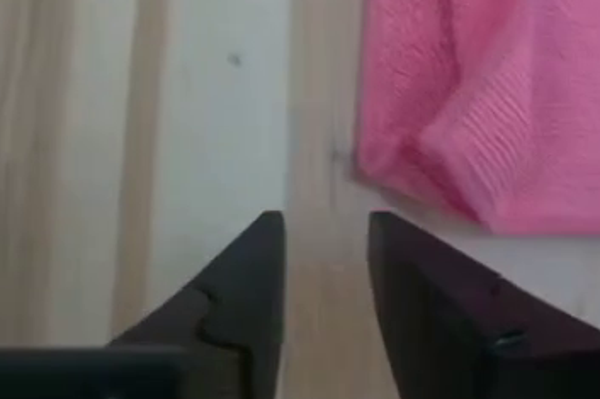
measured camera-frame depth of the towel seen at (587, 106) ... 16 centimetres
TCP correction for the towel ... 8 centimetres to the right, 1 centimetre up
